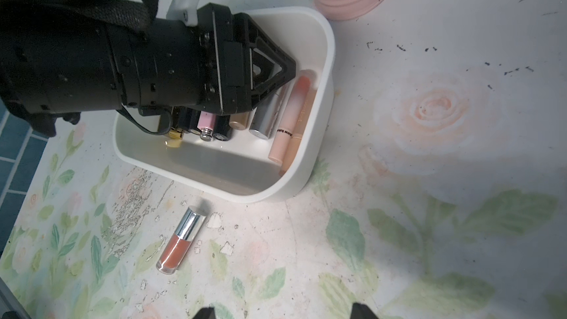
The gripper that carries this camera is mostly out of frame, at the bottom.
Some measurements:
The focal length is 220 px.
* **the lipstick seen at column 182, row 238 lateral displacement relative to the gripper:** Left: 4.3 in
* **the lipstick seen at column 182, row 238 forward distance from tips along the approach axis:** 5.5 in
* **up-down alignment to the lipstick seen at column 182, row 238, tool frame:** Down: 2.9 in
